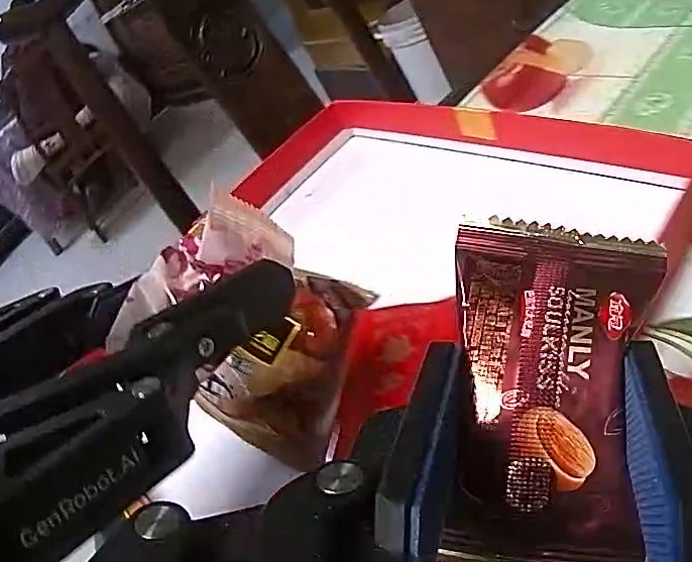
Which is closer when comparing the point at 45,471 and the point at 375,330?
the point at 45,471

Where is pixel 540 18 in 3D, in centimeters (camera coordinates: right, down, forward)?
(48.5, -68.6, 145.8)

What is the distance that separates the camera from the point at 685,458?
0.077 metres

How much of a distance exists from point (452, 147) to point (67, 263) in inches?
129.85

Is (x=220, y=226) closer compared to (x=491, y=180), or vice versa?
(x=220, y=226)

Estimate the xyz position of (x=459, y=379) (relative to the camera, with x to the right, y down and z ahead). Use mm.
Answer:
(21, 19, 114)

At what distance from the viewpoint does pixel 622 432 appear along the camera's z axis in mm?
106

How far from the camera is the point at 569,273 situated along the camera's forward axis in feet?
0.386

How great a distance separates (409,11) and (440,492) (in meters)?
2.140

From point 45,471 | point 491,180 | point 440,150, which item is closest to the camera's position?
point 45,471

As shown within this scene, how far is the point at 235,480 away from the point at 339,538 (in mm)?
192

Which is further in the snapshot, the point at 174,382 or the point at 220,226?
the point at 220,226

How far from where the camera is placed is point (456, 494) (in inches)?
4.47

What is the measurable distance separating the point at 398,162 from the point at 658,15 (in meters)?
0.220

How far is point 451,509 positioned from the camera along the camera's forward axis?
113 millimetres

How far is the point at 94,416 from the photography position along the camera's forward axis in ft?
0.402

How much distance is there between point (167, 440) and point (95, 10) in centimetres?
501.4

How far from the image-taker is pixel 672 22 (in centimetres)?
35.7

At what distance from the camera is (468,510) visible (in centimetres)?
11.2

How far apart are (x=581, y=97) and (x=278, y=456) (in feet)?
0.886

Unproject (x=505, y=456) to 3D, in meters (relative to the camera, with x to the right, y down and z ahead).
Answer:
(0.029, 0.034, 0.112)

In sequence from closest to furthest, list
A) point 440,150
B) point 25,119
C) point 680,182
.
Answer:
1. point 680,182
2. point 440,150
3. point 25,119

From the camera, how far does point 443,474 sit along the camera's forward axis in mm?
95
